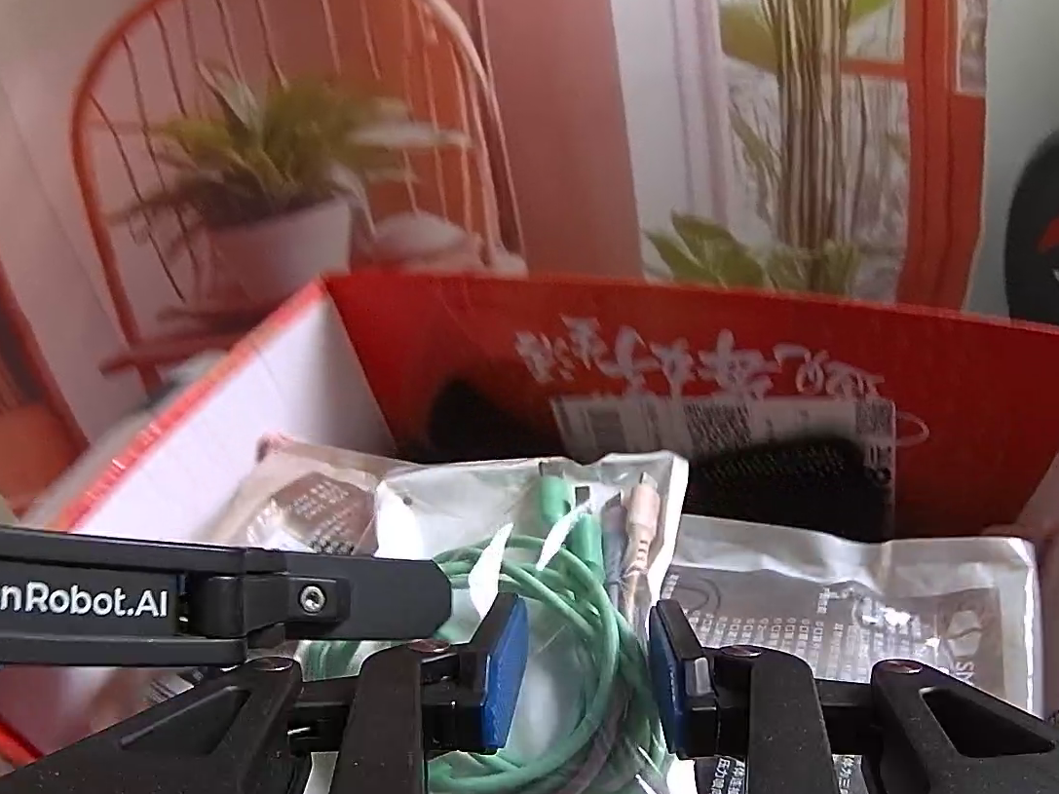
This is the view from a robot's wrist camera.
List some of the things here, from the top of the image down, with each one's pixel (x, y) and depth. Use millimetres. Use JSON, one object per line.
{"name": "black plastic object", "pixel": [464, 424], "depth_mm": 293}
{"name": "black plastic object", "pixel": [824, 484], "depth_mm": 252}
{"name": "silver plastic packet", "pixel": [317, 510], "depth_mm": 233}

